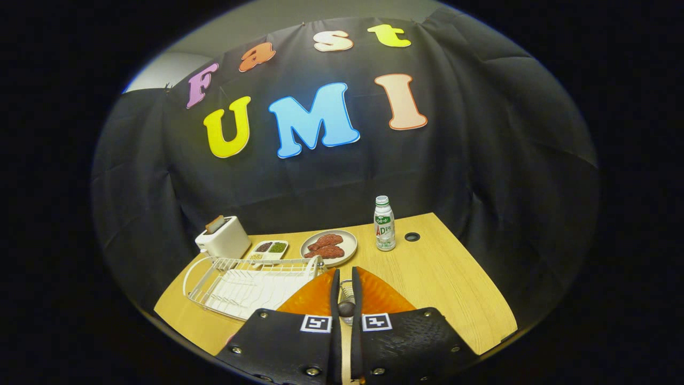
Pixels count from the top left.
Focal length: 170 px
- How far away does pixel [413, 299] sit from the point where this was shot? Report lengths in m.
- About 0.324 meters.
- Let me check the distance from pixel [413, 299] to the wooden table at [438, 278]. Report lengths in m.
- About 0.098 meters.
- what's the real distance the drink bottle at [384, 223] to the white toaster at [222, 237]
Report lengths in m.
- About 0.576 meters.
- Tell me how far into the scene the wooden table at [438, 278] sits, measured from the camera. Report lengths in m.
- About 0.365 meters.
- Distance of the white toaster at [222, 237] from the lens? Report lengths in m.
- About 0.511 meters.
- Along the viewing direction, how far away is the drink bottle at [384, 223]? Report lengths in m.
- About 0.493 meters.
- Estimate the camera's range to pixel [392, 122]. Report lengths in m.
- About 0.607 meters.
